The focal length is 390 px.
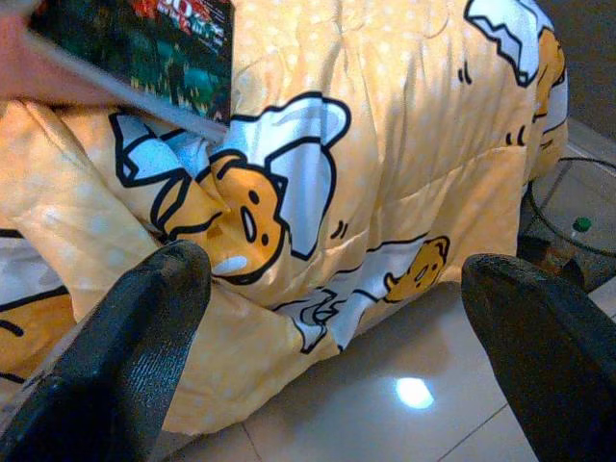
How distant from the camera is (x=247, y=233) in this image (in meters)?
0.339

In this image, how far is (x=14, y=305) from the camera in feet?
0.936

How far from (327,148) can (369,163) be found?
0.149 ft

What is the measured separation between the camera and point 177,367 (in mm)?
85

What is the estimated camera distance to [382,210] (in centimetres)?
43.9

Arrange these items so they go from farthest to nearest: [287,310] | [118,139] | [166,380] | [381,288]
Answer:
1. [381,288]
2. [287,310]
3. [118,139]
4. [166,380]

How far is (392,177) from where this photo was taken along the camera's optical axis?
1.358ft

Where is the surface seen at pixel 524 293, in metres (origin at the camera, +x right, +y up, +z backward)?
(0.043, -0.013, -0.076)

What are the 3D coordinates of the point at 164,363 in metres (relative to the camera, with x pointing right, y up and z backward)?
(-0.028, -0.026, -0.075)

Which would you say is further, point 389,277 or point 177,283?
point 389,277

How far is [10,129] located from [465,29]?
43.3 cm

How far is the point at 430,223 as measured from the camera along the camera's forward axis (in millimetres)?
501

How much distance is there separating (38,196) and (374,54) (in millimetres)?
318

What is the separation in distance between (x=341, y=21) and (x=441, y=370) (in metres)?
0.689

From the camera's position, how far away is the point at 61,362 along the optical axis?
0.189ft

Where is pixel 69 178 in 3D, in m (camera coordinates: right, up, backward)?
(-0.167, 0.035, -0.271)

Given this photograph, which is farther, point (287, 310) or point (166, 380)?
point (287, 310)

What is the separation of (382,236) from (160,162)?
0.933 feet

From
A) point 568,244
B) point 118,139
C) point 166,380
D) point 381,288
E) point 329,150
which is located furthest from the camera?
point 568,244

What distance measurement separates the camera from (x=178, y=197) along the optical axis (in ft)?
0.936

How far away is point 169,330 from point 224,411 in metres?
0.333

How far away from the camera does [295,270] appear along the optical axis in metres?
0.383

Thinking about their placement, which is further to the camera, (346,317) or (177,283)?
(346,317)
